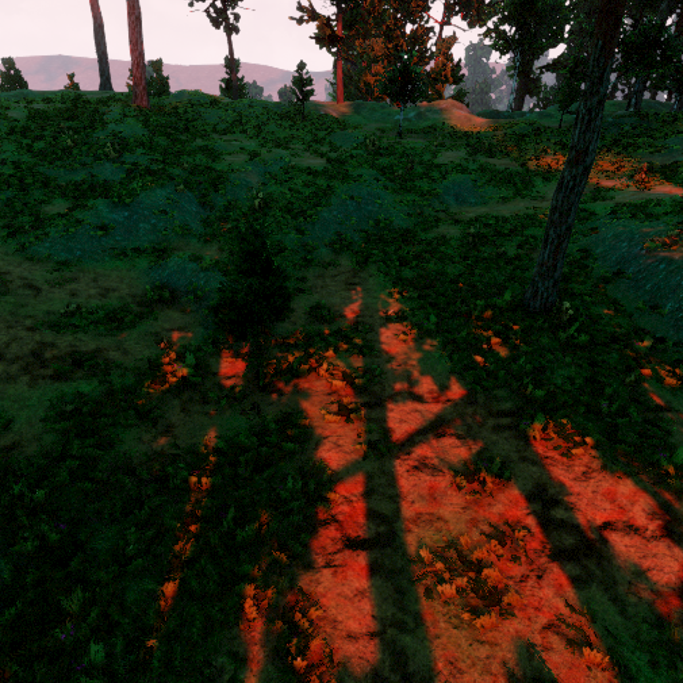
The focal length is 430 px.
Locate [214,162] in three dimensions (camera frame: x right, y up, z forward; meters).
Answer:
(-6.02, 8.45, 19.99)

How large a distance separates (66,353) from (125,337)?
1.28m

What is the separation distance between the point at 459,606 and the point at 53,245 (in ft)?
48.7

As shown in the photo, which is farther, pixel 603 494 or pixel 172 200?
pixel 172 200

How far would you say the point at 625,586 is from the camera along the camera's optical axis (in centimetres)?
627

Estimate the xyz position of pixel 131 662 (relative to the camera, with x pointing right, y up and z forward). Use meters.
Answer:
(-2.40, -3.64, 5.02)

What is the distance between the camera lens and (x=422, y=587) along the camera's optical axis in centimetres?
607

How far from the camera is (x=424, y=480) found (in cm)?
764

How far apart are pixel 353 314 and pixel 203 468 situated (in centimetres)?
646

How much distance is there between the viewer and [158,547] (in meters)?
6.16

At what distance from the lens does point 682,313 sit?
1092cm

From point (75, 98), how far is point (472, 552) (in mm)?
35506

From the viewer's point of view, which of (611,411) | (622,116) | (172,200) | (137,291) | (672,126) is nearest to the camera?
(611,411)

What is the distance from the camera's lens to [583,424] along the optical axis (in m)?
8.85

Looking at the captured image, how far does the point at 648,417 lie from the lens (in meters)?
8.89

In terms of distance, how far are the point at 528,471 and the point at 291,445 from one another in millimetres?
4266

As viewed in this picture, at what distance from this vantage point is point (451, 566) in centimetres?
635

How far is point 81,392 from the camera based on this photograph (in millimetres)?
8568

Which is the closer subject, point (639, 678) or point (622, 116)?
point (639, 678)

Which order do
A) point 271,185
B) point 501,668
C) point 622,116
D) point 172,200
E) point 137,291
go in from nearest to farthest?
point 501,668 < point 137,291 < point 172,200 < point 271,185 < point 622,116

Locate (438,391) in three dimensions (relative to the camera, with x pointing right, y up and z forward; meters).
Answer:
(2.14, -1.09, 9.68)

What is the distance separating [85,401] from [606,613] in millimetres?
9147
